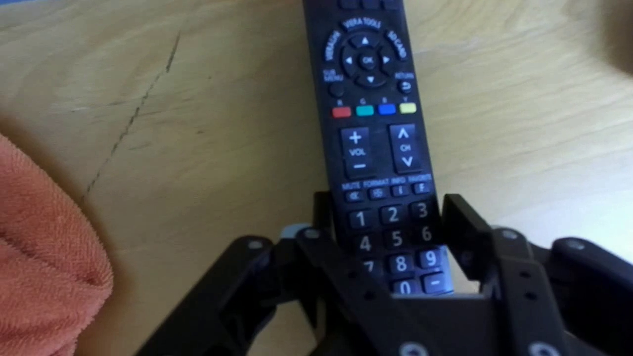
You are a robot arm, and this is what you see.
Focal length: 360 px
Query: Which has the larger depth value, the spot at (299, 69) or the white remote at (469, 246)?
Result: I can't spot any white remote.
Query: Based on this photo, what's the distance between the spot at (519, 29) and the spot at (420, 62)?
Result: The distance is about 5.7cm.
Query: I want to know how far the spot at (184, 277) is from the spot at (107, 118).
Result: It's about 9.4cm.
Query: Point to any number keys.
Result: (392, 213)
